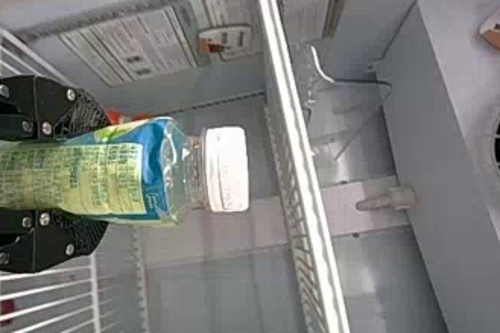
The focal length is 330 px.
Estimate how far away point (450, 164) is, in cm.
40.1
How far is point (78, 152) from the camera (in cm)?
14.2
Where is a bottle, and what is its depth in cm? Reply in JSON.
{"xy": [134, 172], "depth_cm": 13.7}
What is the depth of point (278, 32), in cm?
28.1
